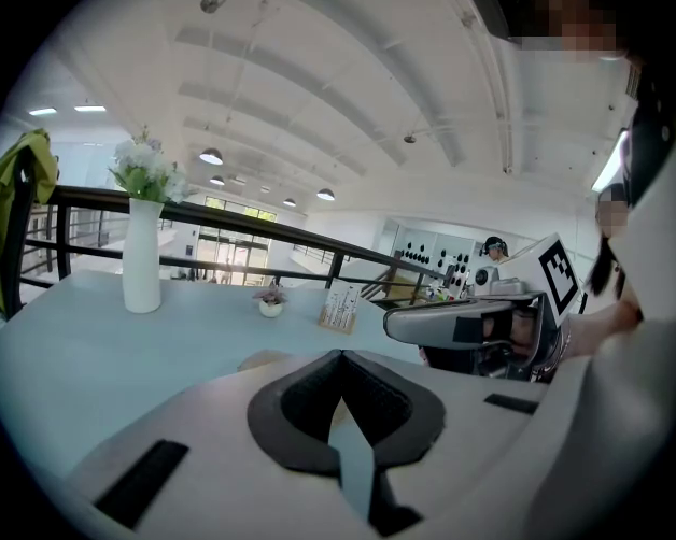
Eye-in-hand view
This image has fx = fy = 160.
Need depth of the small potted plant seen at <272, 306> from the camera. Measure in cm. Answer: 40.0 cm
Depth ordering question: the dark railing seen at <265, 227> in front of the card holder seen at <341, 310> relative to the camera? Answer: no
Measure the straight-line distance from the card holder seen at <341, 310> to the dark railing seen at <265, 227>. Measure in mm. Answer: 487 mm
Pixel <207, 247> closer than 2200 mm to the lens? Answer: no
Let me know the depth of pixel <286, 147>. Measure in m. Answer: 4.109 m
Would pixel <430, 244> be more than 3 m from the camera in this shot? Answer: yes
